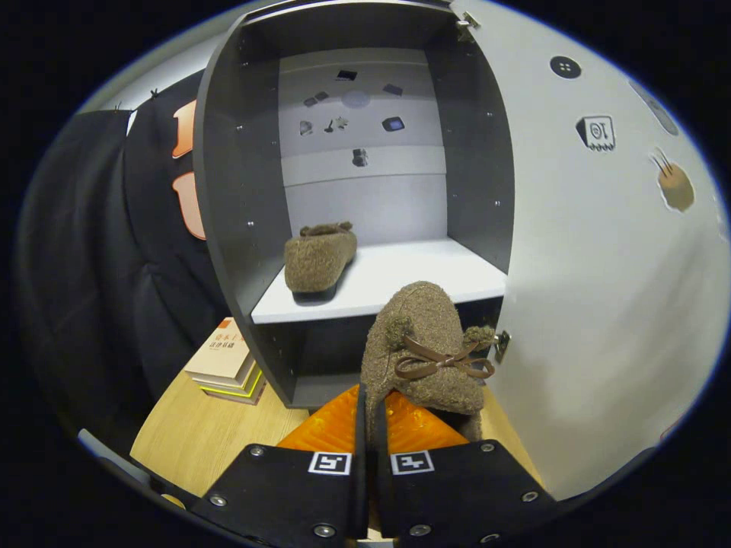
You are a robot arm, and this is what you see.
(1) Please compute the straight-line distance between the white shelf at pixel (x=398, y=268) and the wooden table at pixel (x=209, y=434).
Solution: approx. 21.5 in
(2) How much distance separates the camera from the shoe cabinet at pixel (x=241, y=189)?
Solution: approx. 11.0 in
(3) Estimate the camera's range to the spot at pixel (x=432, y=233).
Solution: approx. 21.2 in
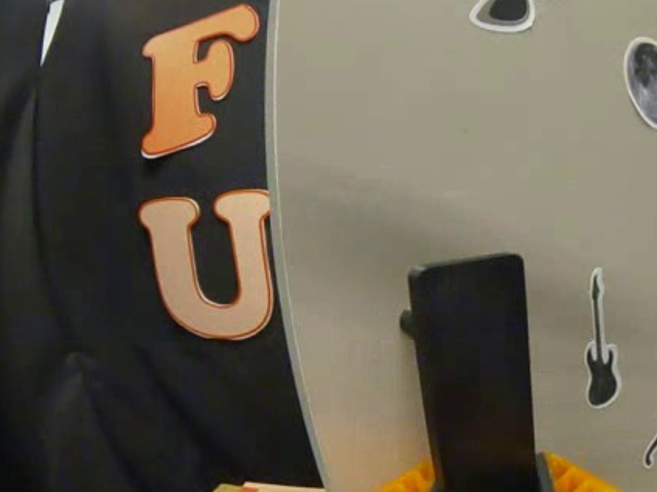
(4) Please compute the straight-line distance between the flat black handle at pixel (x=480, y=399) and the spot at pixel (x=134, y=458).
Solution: approx. 42.9 in
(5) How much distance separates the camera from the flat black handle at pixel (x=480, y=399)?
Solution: approx. 5.3 in
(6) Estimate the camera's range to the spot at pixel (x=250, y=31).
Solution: approx. 33.5 in
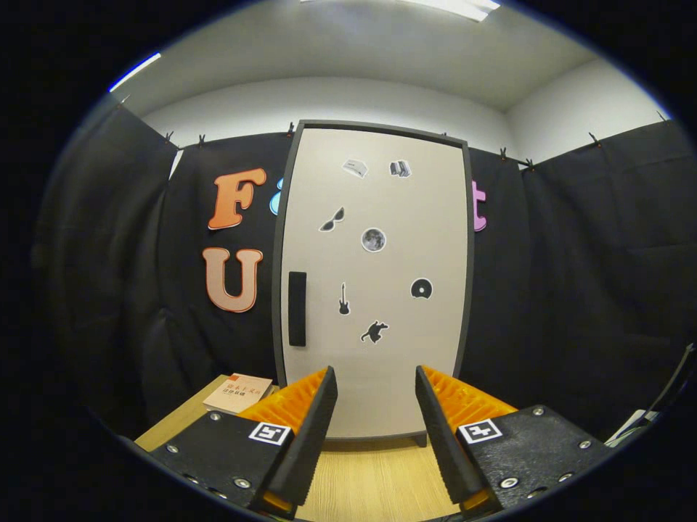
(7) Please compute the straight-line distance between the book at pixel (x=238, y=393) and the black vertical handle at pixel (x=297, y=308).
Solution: approx. 20.7 in
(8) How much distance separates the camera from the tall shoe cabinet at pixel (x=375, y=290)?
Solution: approx. 16.4 in
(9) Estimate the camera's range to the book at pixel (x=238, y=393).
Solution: approx. 23.5 in
